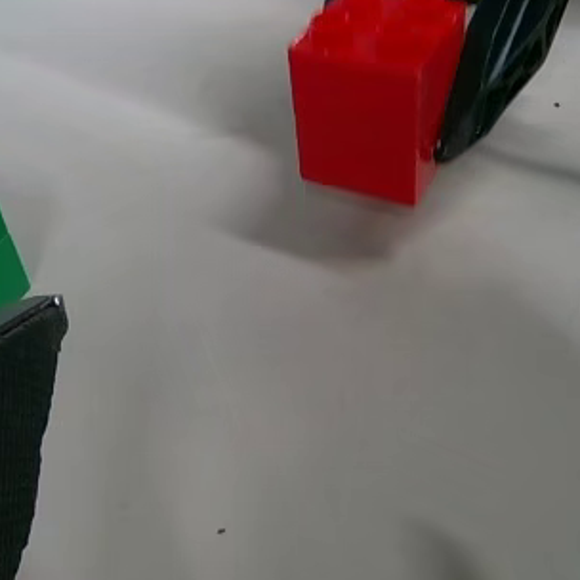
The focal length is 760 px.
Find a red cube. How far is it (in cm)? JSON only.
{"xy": [372, 62], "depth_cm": 15.1}
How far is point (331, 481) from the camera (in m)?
0.135
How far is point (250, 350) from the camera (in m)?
0.160
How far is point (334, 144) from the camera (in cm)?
17.0
